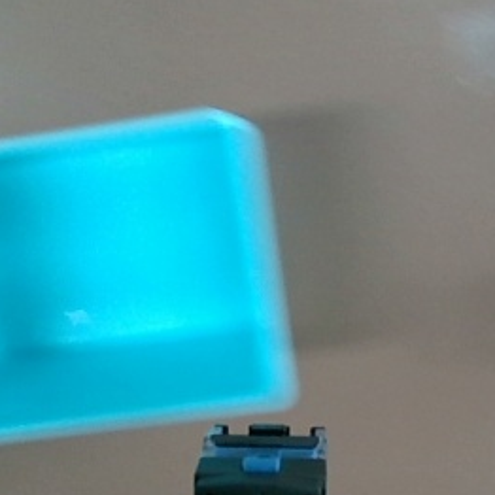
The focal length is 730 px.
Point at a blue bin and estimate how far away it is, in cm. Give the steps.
Position in the image: (65, 282)
Edge pixels: (39, 136), (81, 432)
Apparent size = √((81 − 39)² + (432 − 136)²) = 299 px
Actual size ≈ 12.8 cm
Depth = focal length × actual size ÷ apparent size = 730 × 12.8 ÷ 299 = 31.3 cm
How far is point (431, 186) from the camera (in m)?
0.324
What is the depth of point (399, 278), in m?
0.334
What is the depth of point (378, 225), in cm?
32.7
